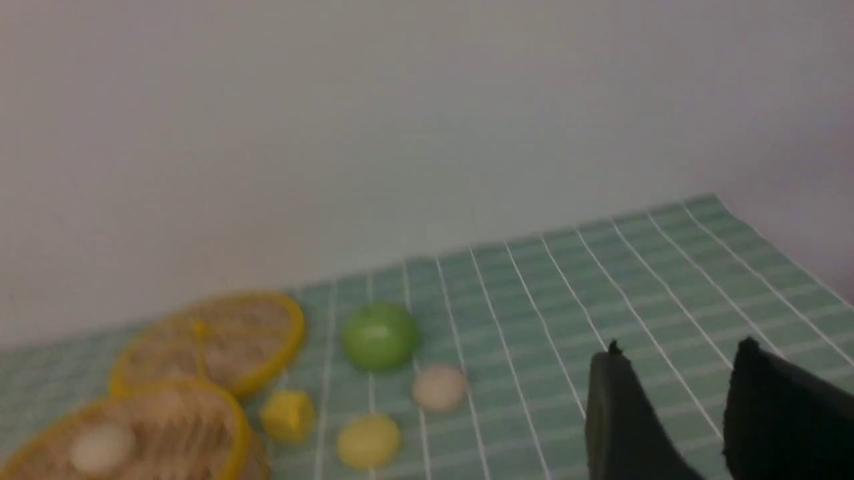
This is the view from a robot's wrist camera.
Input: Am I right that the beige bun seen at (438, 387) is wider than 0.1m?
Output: no
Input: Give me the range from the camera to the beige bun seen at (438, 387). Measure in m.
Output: 0.582
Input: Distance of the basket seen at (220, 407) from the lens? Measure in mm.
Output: 576
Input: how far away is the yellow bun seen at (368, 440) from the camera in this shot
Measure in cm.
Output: 53.6
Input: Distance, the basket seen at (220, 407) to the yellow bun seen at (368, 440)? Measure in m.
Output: 0.152
